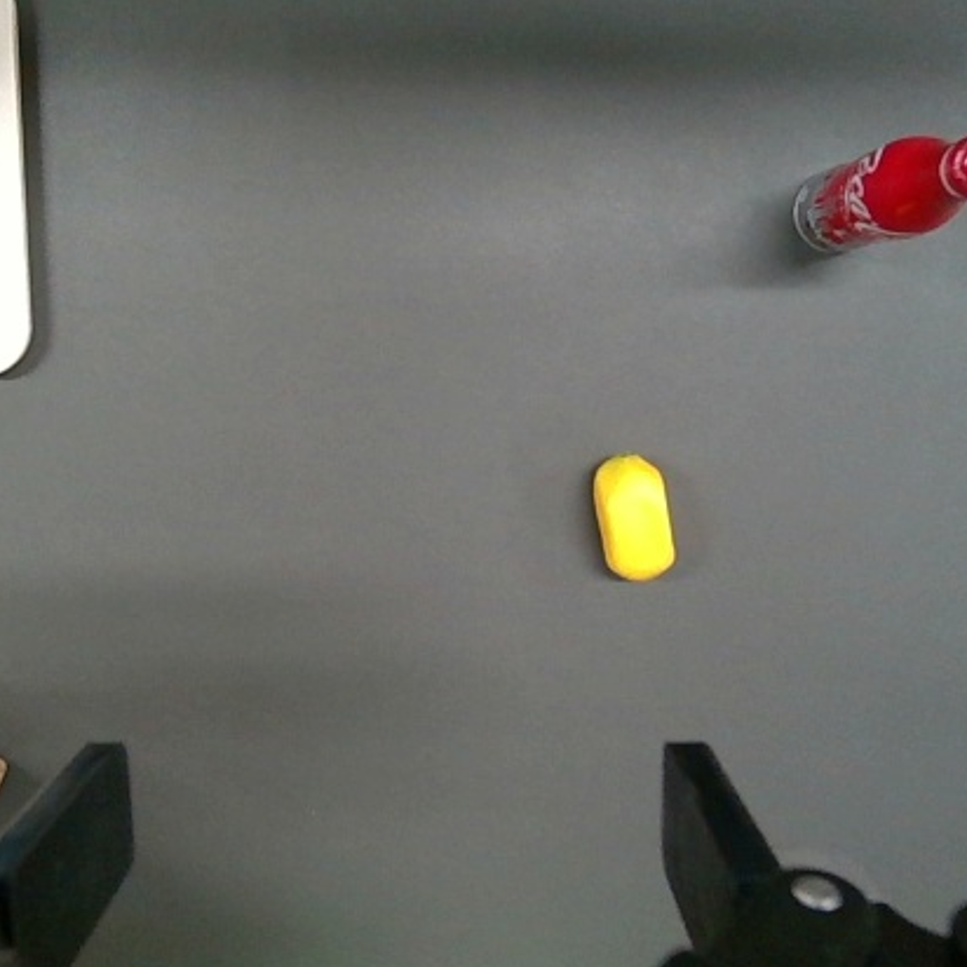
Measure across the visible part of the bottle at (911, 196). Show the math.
Physical size ~ 5.0 cm
Edge pixels: (897, 139), (920, 233)
Size in the image = sqrt((920 - 897)**2 + (233 - 139)**2) = 97 px
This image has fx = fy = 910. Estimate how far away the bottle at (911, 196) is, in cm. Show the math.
Depth = focal length * physical size / size in the image = 910 * 5.0 / 97 = 46.9 cm
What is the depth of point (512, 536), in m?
0.61
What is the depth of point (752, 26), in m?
0.57
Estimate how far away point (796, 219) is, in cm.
57.1
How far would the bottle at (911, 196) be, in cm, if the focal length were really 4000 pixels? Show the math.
Depth = focal length * physical size / size in the image = 4000 * 5.0 / 97 = 206.2 cm
